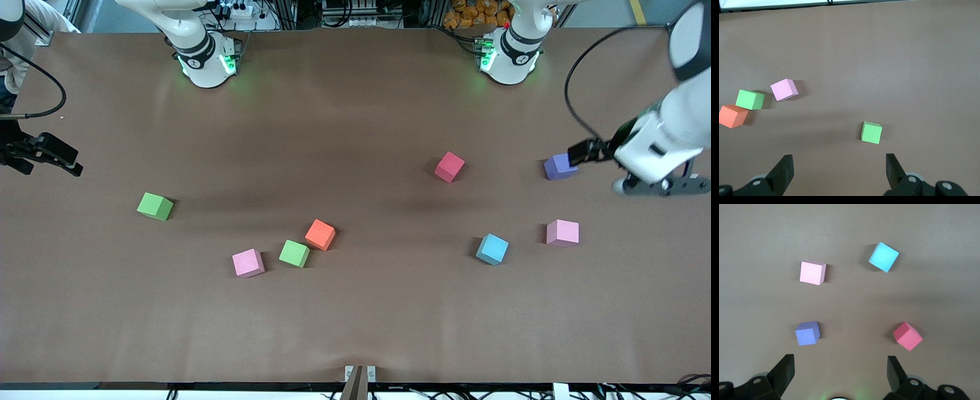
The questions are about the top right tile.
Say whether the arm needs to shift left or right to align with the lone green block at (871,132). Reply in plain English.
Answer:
To reach the lone green block at (871,132), the hand has to go right.
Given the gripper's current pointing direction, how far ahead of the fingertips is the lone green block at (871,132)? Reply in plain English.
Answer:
The axial distance from the jaws to the lone green block at (871,132) is 37.1 cm.
